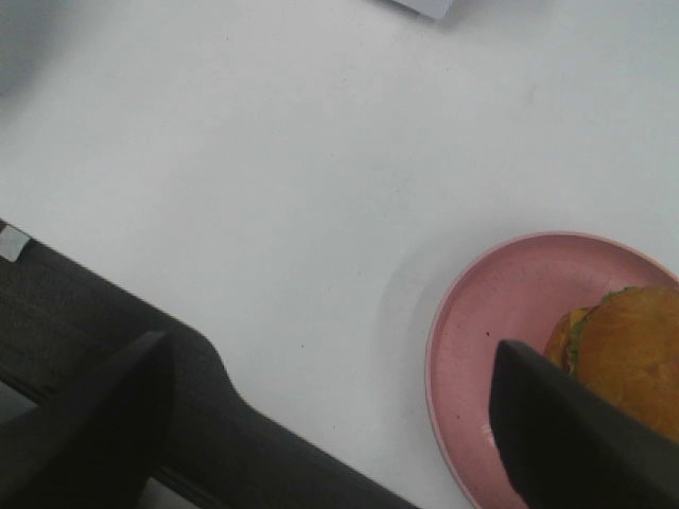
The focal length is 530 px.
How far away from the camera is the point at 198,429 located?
1059 millimetres

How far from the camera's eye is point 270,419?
1.162 feet

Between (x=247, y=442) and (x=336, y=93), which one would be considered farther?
(x=247, y=442)

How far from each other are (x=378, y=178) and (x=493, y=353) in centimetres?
15.4

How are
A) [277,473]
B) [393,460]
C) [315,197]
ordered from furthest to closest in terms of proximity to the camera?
[277,473] → [315,197] → [393,460]

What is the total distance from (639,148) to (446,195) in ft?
0.534

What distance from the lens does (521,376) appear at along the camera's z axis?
10.7 centimetres

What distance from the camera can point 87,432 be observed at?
0.250 ft

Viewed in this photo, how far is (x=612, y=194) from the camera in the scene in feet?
1.354

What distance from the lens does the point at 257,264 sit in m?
0.386

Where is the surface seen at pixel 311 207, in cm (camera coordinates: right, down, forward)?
(-2.2, -2.2, 40.2)

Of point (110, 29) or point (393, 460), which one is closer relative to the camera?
point (393, 460)

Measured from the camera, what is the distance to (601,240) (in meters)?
0.370

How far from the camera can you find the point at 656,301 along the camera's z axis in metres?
0.293

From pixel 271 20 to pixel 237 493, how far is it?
0.887 meters

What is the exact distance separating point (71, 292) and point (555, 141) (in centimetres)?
105.5

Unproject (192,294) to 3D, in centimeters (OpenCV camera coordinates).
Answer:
(-10.5, 4.1, 37.8)

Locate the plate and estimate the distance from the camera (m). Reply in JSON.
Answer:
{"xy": [500, 317], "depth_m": 0.371}
